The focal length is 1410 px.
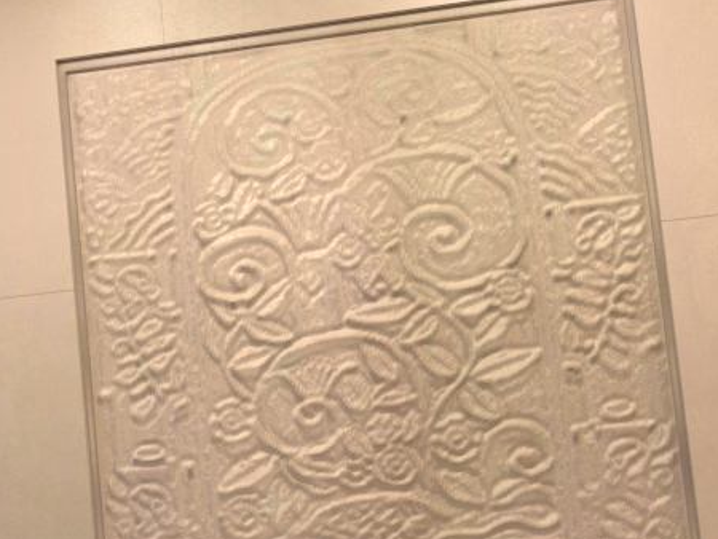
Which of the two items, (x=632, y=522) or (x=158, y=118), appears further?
(x=158, y=118)

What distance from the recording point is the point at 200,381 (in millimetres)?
2608

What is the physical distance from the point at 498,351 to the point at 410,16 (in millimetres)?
640

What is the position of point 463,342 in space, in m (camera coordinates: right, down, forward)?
(0.19, 0.13, 2.59)

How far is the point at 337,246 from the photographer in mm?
2630

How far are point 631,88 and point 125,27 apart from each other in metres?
0.94

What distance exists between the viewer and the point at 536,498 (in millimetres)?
2542

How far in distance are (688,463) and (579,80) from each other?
713 millimetres

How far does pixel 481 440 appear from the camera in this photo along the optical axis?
2562mm

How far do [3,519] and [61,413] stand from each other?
224 millimetres

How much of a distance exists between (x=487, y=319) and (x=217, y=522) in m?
0.61

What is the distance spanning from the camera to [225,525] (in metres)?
2.56

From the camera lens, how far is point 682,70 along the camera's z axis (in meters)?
2.61

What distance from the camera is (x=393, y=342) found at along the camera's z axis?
260cm

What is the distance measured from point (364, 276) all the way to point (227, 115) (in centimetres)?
40

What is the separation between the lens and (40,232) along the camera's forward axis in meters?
2.64

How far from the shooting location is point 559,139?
2.64 m

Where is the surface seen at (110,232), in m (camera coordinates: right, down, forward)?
(-0.47, -0.07, 2.66)

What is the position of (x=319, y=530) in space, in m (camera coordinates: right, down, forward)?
(-0.07, 0.47, 2.56)
